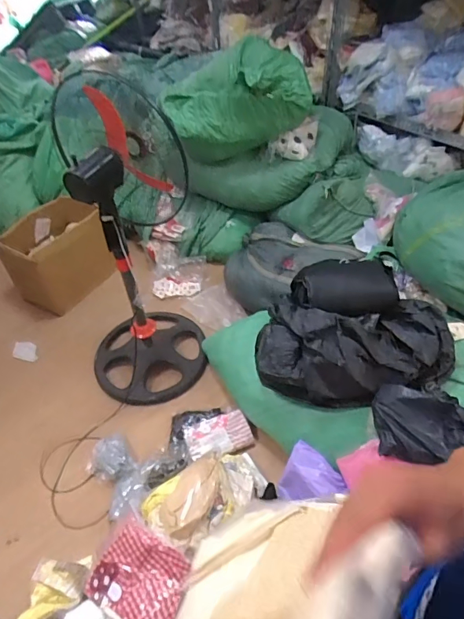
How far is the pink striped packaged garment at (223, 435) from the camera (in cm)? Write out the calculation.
Endpoints: (186, 447), (250, 425)
Physical size ≈ 23.5 cm
Apparent size = sqrt((250 - 186)^2 + (447 - 425)^2) = 68 px
Focal length ≈ 440 px
Distance from the camera = focal length * physical size / apparent size = 440 * 23.5 / 68 = 152.1 cm
